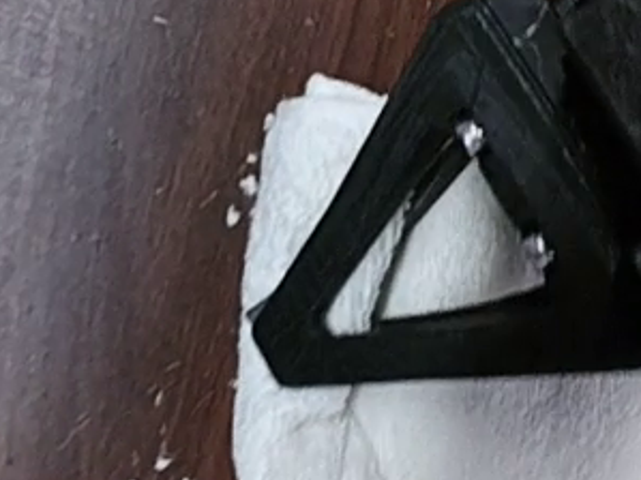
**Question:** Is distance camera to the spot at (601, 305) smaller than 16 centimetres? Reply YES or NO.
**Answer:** YES

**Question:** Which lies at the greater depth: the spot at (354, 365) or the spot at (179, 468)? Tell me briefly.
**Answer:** Farther: the spot at (179, 468)

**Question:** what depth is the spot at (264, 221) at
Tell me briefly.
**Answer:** I'd estimate 14.8 centimetres.

